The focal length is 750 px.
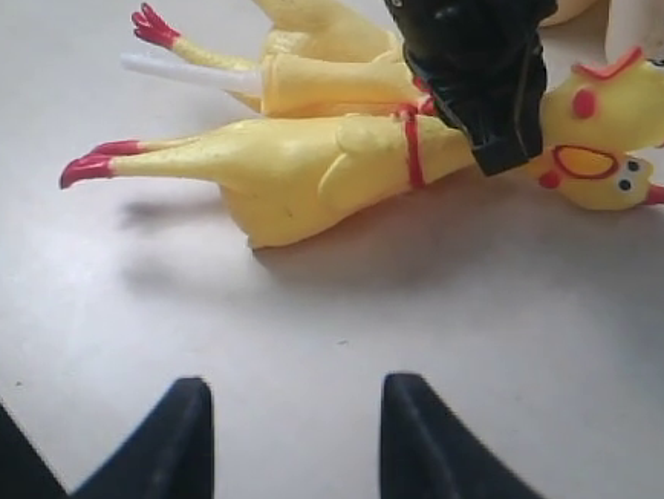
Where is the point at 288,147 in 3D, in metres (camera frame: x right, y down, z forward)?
(-0.024, -0.057, 0.420)

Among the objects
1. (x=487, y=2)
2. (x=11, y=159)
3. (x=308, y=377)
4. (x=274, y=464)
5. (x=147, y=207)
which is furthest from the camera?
(x=11, y=159)

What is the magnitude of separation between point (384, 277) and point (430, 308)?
0.114ft

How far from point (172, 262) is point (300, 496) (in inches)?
6.89

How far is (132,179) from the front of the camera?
532mm

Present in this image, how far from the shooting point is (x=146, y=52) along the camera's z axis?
618mm

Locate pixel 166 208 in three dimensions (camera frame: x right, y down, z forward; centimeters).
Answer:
(-11.4, -2.8, 51.2)

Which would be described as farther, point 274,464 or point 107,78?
point 107,78

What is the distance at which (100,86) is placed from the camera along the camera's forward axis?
0.600 m

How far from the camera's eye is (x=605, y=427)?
0.390 meters

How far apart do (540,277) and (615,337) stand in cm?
5.2

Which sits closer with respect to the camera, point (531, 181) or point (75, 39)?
point (531, 181)

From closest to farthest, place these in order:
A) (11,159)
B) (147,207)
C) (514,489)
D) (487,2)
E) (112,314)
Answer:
1. (514,489)
2. (487,2)
3. (112,314)
4. (147,207)
5. (11,159)

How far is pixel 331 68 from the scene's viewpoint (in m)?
0.464

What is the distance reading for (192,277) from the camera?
475 millimetres

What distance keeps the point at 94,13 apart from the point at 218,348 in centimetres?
37.8

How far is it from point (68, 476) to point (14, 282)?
147 mm

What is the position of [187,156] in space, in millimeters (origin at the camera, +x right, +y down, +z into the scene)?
(-83, -53, 427)

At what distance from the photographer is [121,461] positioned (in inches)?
3.49

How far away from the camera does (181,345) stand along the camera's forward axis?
1.465ft

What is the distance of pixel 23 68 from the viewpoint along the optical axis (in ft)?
2.054

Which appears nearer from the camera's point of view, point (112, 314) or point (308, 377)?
point (308, 377)

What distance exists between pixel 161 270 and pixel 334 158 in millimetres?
143
